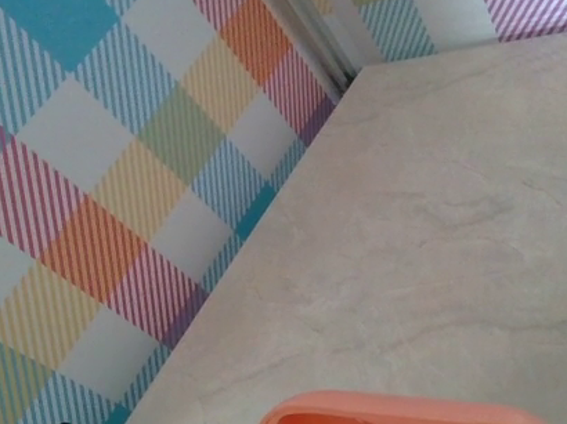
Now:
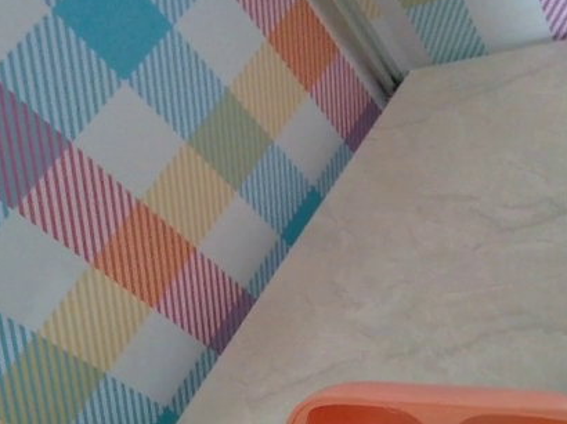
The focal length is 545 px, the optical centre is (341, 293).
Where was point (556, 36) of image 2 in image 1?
[501, 38]
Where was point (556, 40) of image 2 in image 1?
[501, 42]
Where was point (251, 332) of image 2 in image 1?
[202, 327]
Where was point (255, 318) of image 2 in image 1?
[207, 313]
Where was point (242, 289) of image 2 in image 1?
[195, 284]
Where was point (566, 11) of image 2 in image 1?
[510, 14]
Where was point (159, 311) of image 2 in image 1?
[109, 307]
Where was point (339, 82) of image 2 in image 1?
[292, 77]
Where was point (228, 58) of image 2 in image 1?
[178, 52]
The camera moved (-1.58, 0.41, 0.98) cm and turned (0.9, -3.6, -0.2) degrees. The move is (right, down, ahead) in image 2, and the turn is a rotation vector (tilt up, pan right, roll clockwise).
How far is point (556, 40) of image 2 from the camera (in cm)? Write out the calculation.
Match in image 1: (501, 42)
Lens distortion: small
Without the rotation = (501, 42) rotated by (-0.9, 3.6, 0.2) degrees = (539, 48)
Parallax in x = 539 - 556 = -17 px
Pixels from centre = 539 - 341 = 198 px
Depth = (focal length * move right - pixels from centre * move ahead) / parallax = (545 * (-1.58) - 198 * 0.98) / (-17) = (-861.1 - 194.04) / (-17) = -1055.14 / (-17) = 62.1 cm
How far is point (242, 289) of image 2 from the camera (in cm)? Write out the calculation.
Match in image 1: (195, 284)
Lens distortion: small
Without the rotation = (195, 284) rotated by (-0.9, 3.6, 0.2) degrees = (231, 292)
Parallax in x = 231 - 242 = -11 px
Pixels from centre = 231 - 341 = -110 px
Depth = (focal length * move right - pixels from centre * move ahead) / parallax = (545 * (-1.58) - (-110) * 0.98) / (-11) = (-861.1 - (-107.8)) / (-11) = -753.3 / (-11) = 68.5 cm
